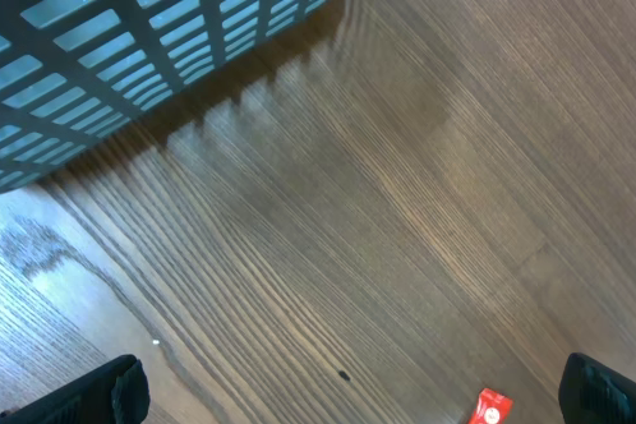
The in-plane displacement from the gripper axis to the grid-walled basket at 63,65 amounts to 12.7 cm left and 5.8 cm up.
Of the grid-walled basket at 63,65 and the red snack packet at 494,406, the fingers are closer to the grid-walled basket.
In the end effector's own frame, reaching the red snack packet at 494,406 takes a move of 14.2 cm right, 27.0 cm down and 22.5 cm forward.
